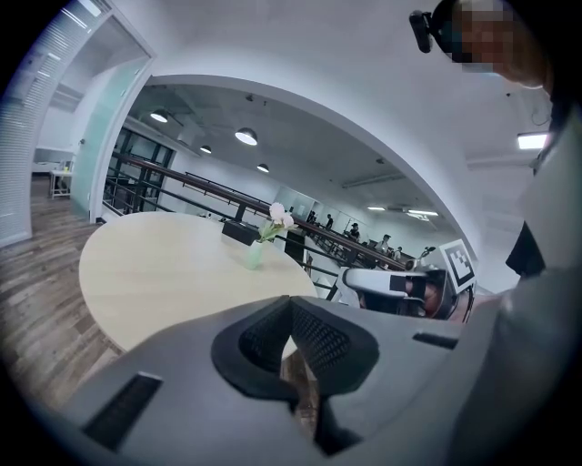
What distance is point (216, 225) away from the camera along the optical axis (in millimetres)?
923

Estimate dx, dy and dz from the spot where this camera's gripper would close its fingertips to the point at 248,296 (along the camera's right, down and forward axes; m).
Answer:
(-0.147, 0.152, 0.297)

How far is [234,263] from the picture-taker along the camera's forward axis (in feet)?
1.830

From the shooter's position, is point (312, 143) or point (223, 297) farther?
point (312, 143)

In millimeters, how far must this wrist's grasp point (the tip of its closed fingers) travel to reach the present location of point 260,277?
479

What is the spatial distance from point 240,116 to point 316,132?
2377mm

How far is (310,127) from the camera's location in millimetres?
3155

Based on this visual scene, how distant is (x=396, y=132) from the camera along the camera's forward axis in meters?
1.209

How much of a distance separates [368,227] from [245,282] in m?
6.789

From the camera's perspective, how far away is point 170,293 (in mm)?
268

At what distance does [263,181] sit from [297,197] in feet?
5.252

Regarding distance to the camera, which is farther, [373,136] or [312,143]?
[312,143]

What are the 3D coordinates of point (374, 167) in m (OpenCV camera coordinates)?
(2.532, -2.026, 3.632)

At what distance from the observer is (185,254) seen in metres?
0.455

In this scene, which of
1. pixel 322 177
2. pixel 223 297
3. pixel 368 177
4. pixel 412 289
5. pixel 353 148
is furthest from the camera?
pixel 322 177

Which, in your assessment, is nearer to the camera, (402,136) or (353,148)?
(402,136)

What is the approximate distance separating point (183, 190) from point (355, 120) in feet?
20.983

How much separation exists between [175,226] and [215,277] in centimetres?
46.6

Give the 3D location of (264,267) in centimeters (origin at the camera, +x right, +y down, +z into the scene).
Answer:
(-13.5, 16.7, 64.4)

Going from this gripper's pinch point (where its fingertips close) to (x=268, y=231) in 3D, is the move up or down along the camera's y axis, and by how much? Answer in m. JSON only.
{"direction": "up", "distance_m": 0.057}

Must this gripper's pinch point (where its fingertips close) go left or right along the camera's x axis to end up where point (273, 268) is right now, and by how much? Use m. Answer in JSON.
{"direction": "left", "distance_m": 0.101}

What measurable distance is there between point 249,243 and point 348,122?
1537mm

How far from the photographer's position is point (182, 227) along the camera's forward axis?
650 millimetres

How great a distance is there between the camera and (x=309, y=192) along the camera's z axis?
18.041 feet

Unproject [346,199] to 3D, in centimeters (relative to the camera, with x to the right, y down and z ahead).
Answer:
(240.3, -144.0, 568.9)

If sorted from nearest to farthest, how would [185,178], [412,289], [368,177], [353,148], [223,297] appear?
[412,289] < [223,297] < [185,178] < [353,148] < [368,177]

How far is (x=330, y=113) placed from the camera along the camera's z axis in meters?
1.128
